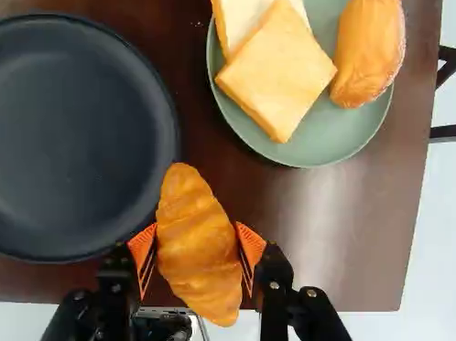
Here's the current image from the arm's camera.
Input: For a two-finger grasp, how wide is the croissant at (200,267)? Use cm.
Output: The croissant at (200,267): about 6 centimetres.
